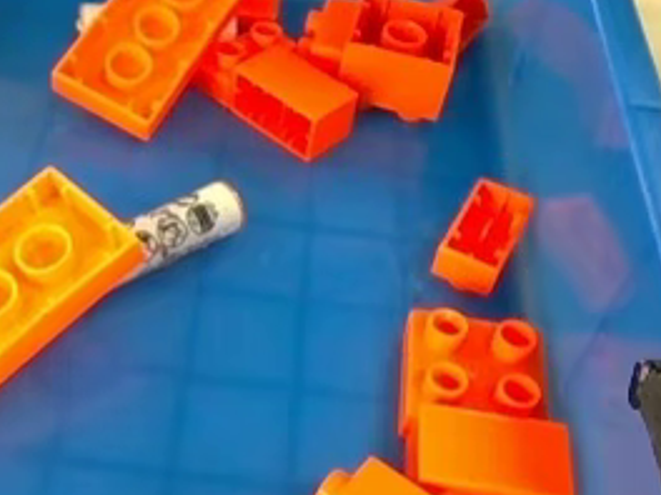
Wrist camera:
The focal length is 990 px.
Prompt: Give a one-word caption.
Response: Bricks

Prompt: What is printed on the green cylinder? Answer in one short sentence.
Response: The cylinder is white, not green, and has black symbols printed on it.

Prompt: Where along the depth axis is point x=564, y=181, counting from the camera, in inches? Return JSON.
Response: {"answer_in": 9.2}

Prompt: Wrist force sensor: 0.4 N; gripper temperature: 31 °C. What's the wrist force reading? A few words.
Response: 0.4 N

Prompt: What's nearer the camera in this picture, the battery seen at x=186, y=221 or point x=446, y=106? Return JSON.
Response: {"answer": "battery seen at x=186, y=221"}

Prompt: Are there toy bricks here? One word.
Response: Yes

